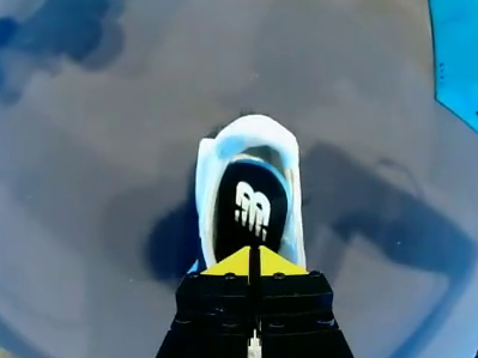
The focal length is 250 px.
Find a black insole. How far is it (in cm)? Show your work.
Pixel: (250, 208)
Edges: (216, 209), (287, 215)
Size in pixels = √((287 - 216)² + (215 - 209)²) = 71 px
True size ≈ 5.1 cm
Distance from the camera = focal length · true size / size in pixels = 250 · 5.1 / 71 = 18.0 cm
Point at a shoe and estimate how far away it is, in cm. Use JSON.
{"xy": [247, 167], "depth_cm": 17.3}
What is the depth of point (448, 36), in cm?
31.4
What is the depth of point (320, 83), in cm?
29.3
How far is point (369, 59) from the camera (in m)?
0.314
